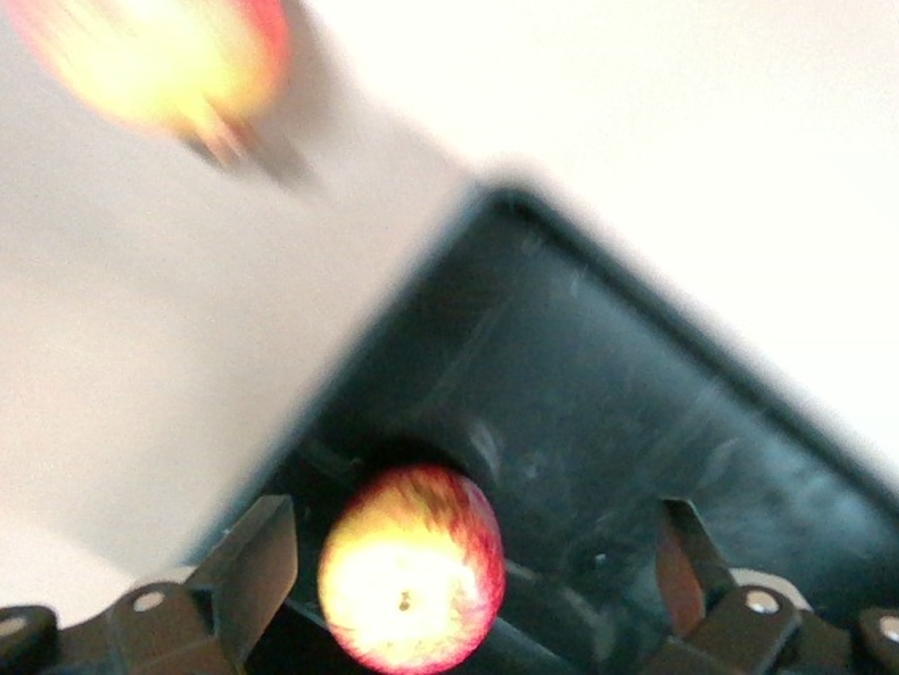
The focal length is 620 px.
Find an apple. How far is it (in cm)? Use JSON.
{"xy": [411, 569], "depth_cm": 22.4}
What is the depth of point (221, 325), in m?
0.27
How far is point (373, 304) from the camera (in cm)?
26.7
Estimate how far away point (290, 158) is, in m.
0.25
